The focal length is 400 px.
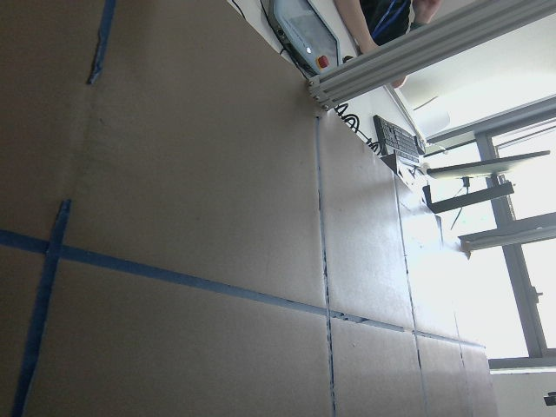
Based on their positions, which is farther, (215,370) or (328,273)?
(328,273)

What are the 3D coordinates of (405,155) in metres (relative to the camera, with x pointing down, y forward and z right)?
(-0.204, 1.503, 0.472)

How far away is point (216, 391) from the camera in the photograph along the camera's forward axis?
1.243 feet

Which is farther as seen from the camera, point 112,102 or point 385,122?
point 385,122

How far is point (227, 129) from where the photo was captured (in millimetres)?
493

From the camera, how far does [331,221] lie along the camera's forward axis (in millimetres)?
669

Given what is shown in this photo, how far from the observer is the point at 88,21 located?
1.183 ft

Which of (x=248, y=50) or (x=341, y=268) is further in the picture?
(x=341, y=268)

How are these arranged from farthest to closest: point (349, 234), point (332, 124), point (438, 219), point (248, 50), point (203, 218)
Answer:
point (438, 219), point (332, 124), point (349, 234), point (248, 50), point (203, 218)

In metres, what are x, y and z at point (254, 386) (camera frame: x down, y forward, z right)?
(0.183, 0.422, -0.025)

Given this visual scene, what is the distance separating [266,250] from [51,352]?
0.270 m

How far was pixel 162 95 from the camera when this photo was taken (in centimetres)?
41.6

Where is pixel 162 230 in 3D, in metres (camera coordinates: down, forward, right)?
(0.018, 0.374, -0.107)

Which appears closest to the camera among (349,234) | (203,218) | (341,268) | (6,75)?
(6,75)

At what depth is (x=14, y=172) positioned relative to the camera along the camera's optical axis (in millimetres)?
278

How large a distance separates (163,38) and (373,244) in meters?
0.541

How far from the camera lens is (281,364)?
468mm

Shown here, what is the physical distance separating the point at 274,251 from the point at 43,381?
29.8cm

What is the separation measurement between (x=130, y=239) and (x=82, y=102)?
121 mm

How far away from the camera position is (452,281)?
4.198 ft

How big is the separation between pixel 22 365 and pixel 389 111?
4.882 ft

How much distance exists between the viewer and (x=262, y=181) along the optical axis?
1.738 feet

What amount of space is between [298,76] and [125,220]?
461mm
